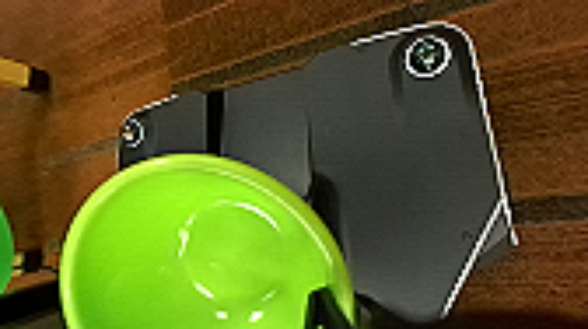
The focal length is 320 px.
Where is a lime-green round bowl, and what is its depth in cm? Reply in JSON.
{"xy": [201, 250], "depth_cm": 16.6}
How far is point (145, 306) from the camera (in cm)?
15.2
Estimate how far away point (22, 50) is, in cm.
128.8
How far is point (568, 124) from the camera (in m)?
0.56
